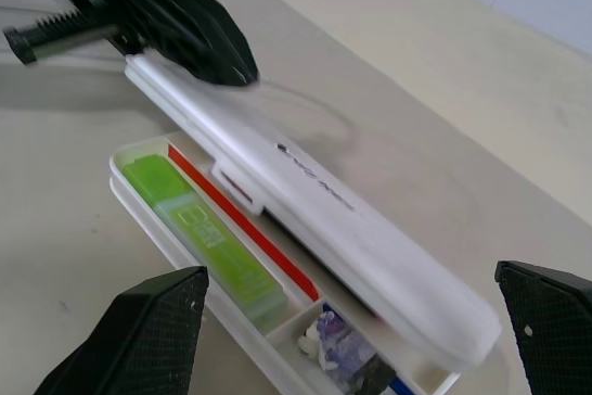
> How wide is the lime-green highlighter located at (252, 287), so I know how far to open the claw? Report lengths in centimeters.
2.0
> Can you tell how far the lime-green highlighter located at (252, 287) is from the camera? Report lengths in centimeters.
17.8
